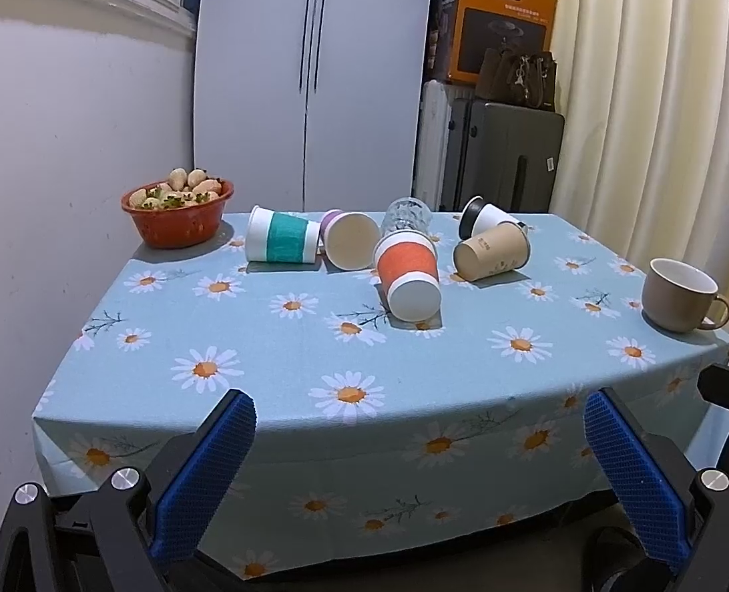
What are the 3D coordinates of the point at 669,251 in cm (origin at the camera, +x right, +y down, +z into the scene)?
(87.4, -12.2, 94.8)

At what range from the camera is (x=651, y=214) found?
38.92 inches

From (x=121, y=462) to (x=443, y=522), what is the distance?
0.339 metres

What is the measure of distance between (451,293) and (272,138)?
1.465m

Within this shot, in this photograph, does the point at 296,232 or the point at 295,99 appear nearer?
the point at 296,232

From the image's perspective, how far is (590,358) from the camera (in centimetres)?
37.5

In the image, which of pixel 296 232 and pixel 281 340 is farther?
pixel 296 232

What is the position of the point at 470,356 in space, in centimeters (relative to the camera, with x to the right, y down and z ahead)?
(10.1, 5.8, 38.2)

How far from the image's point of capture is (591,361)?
370 millimetres

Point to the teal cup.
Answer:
[283, 236]

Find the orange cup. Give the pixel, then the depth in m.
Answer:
[409,275], 0.409 m

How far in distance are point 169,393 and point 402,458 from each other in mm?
207

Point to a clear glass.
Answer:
[406, 216]

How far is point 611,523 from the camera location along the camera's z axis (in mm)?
585

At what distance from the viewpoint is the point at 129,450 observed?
289 millimetres

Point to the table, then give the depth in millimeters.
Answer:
(314, 473), 327 millimeters

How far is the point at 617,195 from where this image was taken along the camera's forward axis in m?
1.139

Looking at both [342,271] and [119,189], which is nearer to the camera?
[342,271]

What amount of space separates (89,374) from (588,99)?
5.117 feet

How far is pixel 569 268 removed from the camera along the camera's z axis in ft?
1.884

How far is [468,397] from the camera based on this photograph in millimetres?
330

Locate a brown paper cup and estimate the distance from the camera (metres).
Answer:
(493, 250), 0.501 metres
